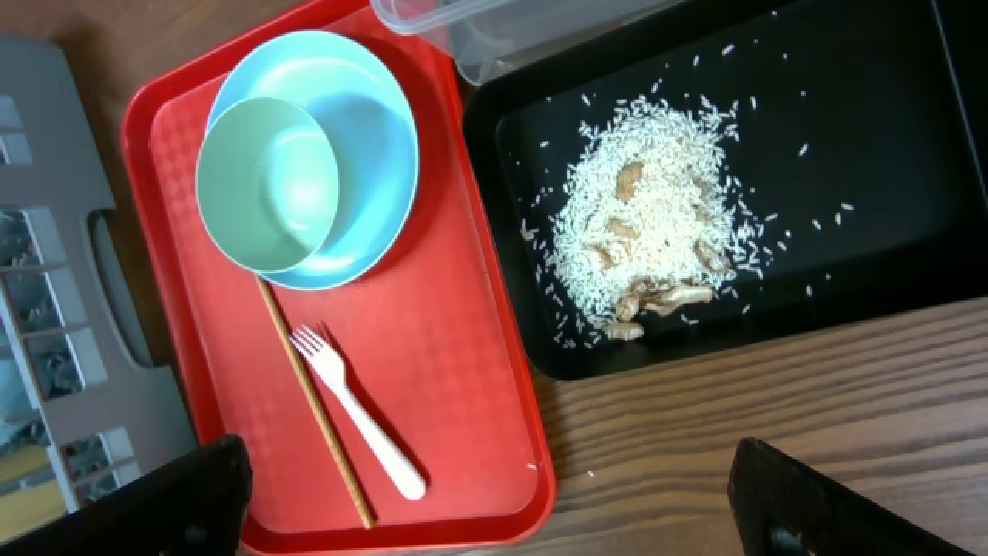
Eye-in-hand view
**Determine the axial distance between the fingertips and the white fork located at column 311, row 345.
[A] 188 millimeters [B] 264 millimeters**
[B]

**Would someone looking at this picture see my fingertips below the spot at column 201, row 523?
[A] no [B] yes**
[A]

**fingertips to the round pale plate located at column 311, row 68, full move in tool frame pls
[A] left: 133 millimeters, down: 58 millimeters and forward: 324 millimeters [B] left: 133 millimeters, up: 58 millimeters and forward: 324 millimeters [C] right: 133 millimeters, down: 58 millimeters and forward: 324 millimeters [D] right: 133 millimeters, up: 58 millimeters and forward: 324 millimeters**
[B]

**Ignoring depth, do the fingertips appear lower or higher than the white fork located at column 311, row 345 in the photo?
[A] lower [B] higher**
[A]

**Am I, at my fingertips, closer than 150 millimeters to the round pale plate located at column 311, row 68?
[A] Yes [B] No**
[B]

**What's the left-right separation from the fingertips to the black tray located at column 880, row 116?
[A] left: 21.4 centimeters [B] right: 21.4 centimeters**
[B]

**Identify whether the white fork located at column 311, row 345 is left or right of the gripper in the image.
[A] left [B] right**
[A]

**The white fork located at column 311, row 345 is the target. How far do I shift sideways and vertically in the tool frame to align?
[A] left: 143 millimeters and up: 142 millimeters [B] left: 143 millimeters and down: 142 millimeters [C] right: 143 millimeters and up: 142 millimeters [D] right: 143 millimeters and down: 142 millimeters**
[B]

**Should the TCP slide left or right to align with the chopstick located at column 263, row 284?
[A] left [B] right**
[A]

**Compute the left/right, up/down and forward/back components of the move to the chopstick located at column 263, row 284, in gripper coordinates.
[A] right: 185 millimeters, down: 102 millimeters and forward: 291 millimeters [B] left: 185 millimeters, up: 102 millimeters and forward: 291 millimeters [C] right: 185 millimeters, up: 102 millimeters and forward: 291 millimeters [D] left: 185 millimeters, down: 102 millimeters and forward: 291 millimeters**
[D]

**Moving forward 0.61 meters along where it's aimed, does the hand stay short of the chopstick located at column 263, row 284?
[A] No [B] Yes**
[A]

